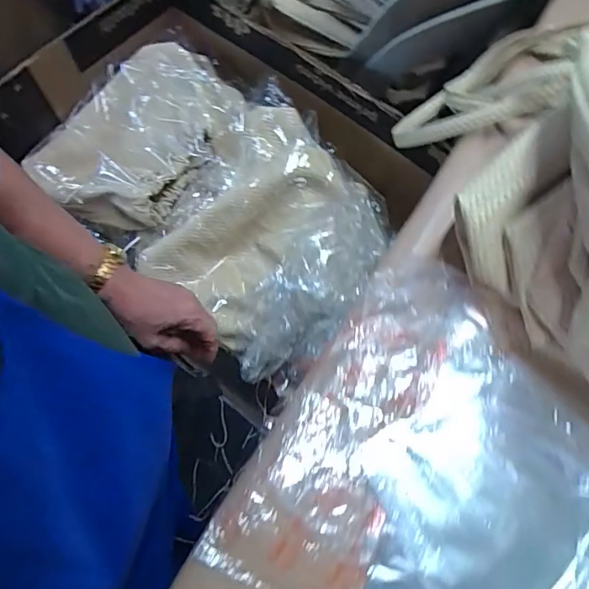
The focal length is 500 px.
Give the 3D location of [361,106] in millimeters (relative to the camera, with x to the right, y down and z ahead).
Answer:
(100, -282, 749)

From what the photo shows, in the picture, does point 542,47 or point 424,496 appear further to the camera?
point 542,47

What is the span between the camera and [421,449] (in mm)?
413

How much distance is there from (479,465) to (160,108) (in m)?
0.598

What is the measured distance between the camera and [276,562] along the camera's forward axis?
1.273 feet

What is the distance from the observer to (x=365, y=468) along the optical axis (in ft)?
1.346

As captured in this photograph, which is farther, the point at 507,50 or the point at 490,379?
the point at 507,50

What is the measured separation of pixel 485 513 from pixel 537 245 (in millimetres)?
212

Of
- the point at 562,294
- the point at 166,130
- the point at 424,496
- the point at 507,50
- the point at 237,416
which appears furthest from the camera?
the point at 166,130

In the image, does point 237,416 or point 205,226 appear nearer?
point 237,416

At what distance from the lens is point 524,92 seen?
501mm

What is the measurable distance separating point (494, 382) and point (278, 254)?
35.7 centimetres

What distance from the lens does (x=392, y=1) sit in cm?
70.7

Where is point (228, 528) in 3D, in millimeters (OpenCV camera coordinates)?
(-52, 186, 396)

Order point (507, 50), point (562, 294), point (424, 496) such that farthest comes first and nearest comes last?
1. point (507, 50)
2. point (424, 496)
3. point (562, 294)

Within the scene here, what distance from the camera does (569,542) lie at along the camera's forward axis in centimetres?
38.0

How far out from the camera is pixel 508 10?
0.668 m

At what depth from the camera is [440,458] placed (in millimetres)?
408

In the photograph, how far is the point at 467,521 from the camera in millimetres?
392

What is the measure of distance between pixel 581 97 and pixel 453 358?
22.0 centimetres

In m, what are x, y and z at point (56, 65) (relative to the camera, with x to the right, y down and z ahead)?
(-0.373, -0.359, 0.783)

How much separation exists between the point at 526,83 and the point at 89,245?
0.462 m

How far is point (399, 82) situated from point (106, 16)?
0.489 meters
